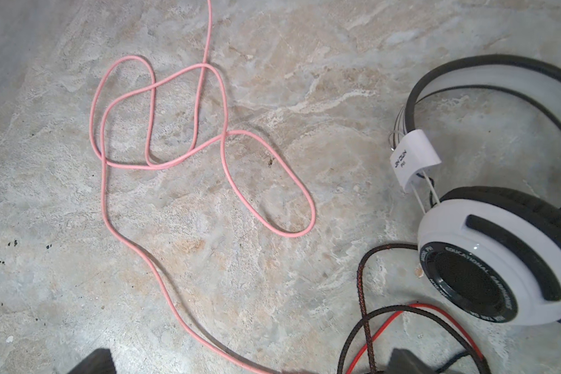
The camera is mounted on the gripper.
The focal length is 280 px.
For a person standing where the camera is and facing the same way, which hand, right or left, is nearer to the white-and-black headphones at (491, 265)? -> Right
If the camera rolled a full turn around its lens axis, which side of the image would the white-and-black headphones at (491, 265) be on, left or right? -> Right
